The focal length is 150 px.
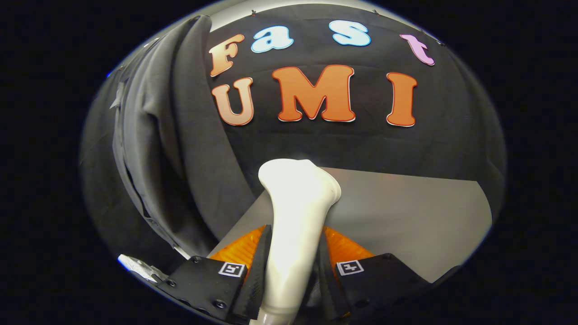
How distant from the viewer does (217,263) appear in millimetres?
62

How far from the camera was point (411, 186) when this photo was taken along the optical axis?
0.231 m

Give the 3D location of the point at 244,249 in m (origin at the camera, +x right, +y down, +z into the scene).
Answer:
(-0.037, 0.071, 0.093)

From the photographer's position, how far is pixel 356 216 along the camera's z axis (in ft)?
0.648

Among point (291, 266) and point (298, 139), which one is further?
point (298, 139)

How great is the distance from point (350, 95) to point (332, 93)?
0.090m

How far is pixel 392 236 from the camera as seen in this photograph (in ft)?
0.491

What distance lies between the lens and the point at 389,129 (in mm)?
652

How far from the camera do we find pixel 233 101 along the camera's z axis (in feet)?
2.570

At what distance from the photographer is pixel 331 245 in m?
0.099

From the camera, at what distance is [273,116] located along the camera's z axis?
0.783 meters

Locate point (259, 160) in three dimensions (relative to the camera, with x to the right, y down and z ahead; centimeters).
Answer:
(-22.6, -6.1, 98.0)

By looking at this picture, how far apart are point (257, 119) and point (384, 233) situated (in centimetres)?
86.0

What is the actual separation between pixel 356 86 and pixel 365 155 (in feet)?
1.442

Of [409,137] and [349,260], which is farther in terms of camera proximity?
[409,137]

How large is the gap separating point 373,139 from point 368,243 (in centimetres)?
72.2

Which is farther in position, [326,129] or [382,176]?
[326,129]

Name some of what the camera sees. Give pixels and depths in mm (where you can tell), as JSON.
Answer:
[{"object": "white garment steamer", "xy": [295, 216]}, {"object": "grey tabletop", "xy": [406, 216], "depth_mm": 172}, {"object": "dark grey garment", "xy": [180, 149]}, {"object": "black cloth wall", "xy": [361, 144], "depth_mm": 754}]
